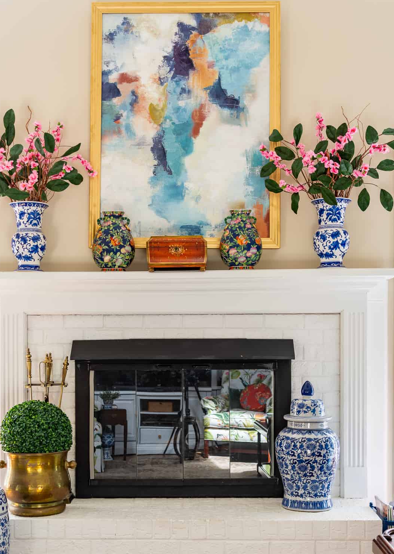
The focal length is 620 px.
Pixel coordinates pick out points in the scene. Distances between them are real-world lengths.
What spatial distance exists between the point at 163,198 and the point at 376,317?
128 cm

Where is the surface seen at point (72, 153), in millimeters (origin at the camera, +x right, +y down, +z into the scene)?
(-642, -639, 3182)

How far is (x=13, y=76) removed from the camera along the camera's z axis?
329 centimetres

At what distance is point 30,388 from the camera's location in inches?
122

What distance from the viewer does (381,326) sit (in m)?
3.23

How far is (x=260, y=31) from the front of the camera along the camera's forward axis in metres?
3.26

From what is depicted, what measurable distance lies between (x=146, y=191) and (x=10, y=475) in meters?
1.55

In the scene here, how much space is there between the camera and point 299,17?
10.8 feet

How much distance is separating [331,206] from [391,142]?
433 millimetres

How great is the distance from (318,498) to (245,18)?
2.45 m

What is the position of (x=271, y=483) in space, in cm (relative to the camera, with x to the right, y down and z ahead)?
(38, 104, 309)

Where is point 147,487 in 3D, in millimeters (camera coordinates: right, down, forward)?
(-251, 1060, 3075)

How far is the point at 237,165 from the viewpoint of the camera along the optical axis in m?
3.24

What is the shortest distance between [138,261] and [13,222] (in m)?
0.70

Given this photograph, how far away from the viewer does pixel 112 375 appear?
3.13m

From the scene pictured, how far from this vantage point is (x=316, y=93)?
3270 mm

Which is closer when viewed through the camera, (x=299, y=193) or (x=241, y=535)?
(x=241, y=535)

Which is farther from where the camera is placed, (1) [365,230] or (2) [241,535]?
(1) [365,230]

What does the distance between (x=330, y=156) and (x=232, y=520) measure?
1808mm

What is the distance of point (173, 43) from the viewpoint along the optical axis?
3273 mm
